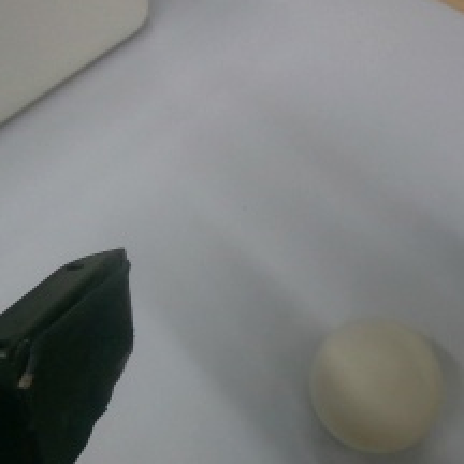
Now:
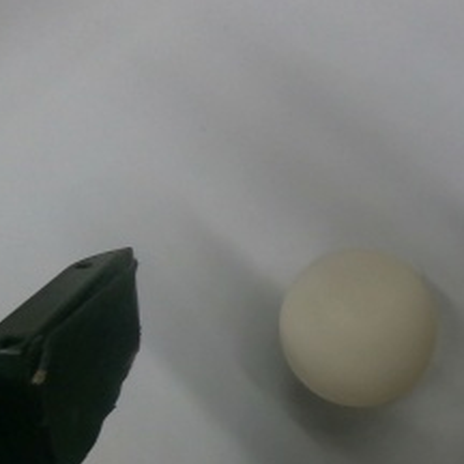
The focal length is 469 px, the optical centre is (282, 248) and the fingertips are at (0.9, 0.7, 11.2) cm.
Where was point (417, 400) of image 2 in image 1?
[430, 452]
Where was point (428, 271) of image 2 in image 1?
[436, 333]
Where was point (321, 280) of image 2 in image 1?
[345, 338]
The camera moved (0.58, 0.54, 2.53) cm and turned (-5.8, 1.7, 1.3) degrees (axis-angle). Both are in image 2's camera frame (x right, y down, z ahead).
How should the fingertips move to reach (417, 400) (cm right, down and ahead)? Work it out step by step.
In image 1: (430, 452)
Lens distortion: small
Corrected for the turn = (430, 452) rotated by (5.8, -1.7, -1.3) degrees = (414, 393)
Parallax in y = 393 - 400 = -7 px, too small to triangulate
Depth ~ 13.5 cm
Right of the camera = (x - centre x) * depth / focal length = (417 - 282) * 13.5 / 469 = 3.9 cm
Down from the camera = (y - centre y) * depth / focal length = (400 - 248) * 13.5 / 469 = 4.4 cm
Offset = (right, down, depth) - fingertips = (3.9, 4.4, 13.5) - (0.9, 0.7, 11.2) = (3.0, 3.7, 2.3) cm
Would closing now pinch that exact spot? no
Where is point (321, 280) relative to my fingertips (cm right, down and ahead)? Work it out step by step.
In image 1: (345, 338)
Lens distortion: small
Corrected for the turn = (345, 338) rotated by (5.8, -1.7, -1.3) degrees = (332, 288)
Parallax in x = 332 - 321 = 11 px
Pixels from centre = 332 - 282 = 50 px
Depth = (focal length * move right - pixels from centre * move ahead) / parallax = (469 * 0.58 - 50 * 2.53) / 11 = (272.02 - 126.5) / 11 = 145.52 / 11 = 13.2 cm
Right of the camera = (x - centre x) * depth / focal length = (321 - 282) * 13.2 / 469 = 1.1 cm
Down from the camera = (y - centre y) * depth / focal length = (280 - 248) * 13.2 / 469 = 0.9 cm
Offset = (right, down, depth) - fingertips = (1.1, 0.9, 13.2) - (0.9, 0.7, 11.2) = (0.2, 0.2, 2.0) cm
Would closing now pinch that exact spot? no
